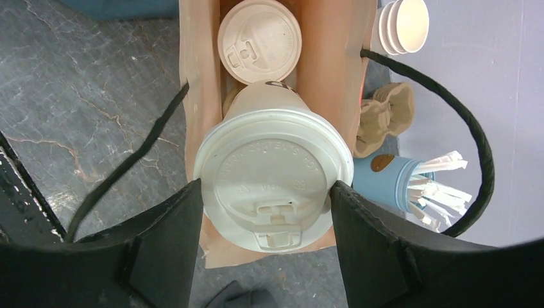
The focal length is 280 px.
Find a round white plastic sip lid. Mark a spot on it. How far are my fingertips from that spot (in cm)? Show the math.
Where the fingertips would meet: pixel (267, 186), depth ≈ 15.0 cm
Round white plastic sip lid: pixel (272, 160), depth ≈ 13.3 cm
Ahead = object depth - fingertip depth = 13.3 - 15.0 = -1.7 cm
Right of the fingertips ≈ 0.3 cm
Down from the fingertips ≈ -1.4 cm
Total distance = √(ahead² + right² + down²) = √((-1.7)² + 0.3² + (-1.4)²) = 2.2 cm
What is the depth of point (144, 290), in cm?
7.4
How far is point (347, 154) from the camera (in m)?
0.140
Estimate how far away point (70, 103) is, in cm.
33.2
